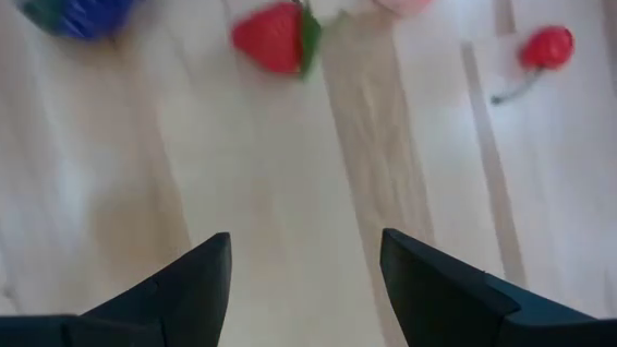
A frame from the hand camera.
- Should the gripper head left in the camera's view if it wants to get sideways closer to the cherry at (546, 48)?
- no
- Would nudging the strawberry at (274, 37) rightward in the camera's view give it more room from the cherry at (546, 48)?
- no
